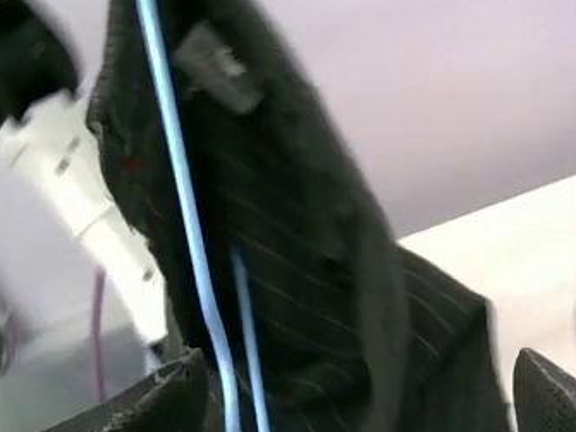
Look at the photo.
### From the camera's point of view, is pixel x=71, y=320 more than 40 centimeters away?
Yes

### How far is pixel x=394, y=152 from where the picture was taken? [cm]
Estimated at 88.4 centimeters.

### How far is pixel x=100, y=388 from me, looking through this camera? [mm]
Looks like 748 millimeters.

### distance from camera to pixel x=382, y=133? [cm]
It's about 87.1 centimeters away.

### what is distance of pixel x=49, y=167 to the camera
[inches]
About 20.8 inches.

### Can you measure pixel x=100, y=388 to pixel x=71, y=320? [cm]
Around 15.7 centimeters.

